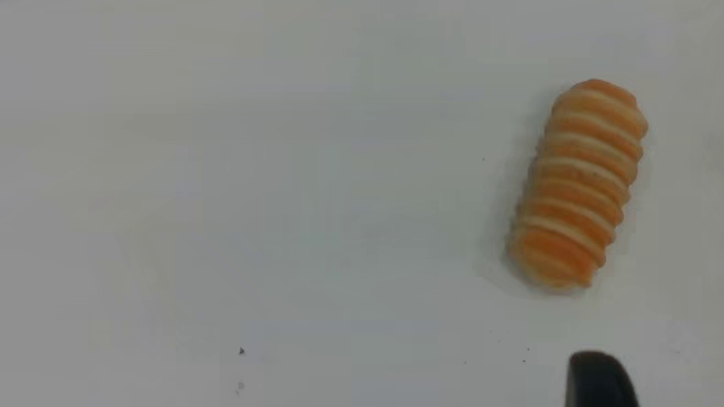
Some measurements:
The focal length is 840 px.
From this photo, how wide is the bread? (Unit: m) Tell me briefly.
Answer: The bread: about 0.064 m.
